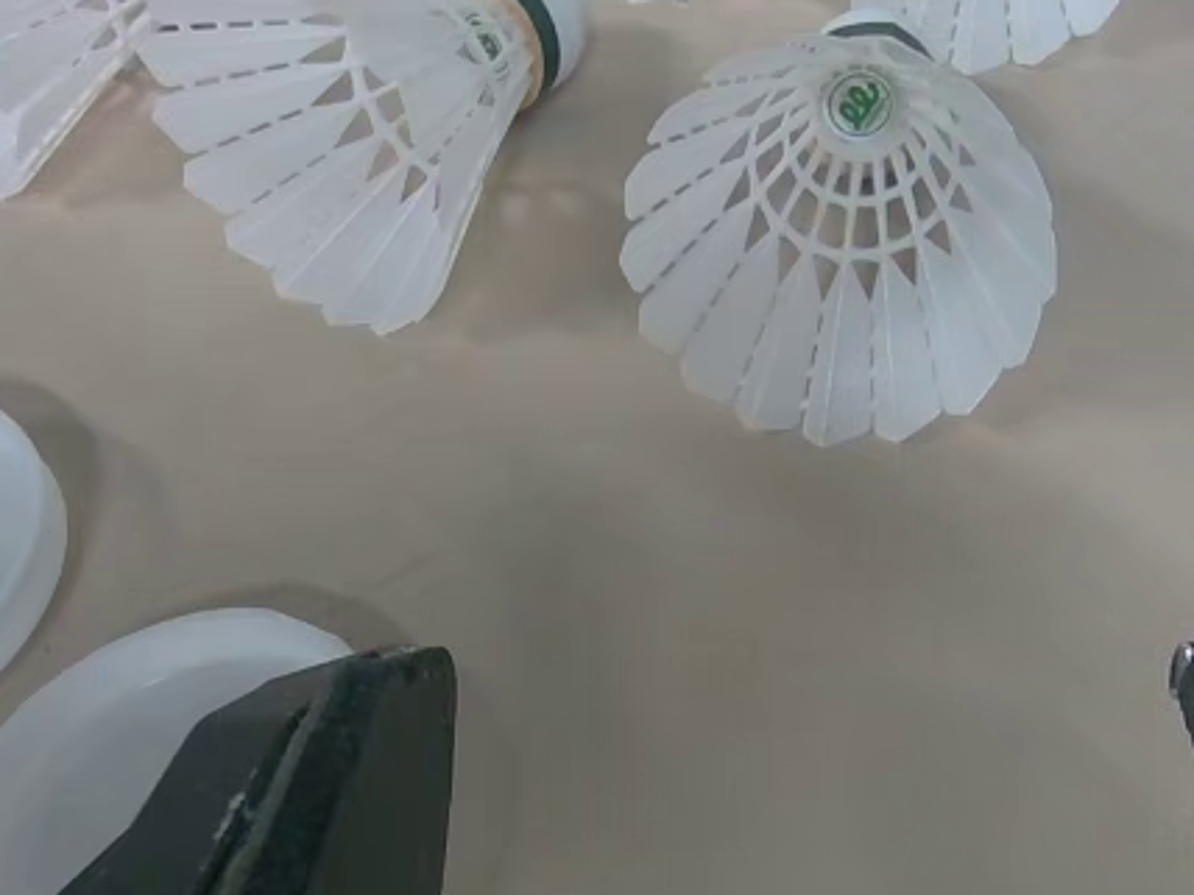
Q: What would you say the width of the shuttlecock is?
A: Around 6.1 cm, I'd say.
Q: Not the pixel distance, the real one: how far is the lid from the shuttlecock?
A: approx 12.7 cm
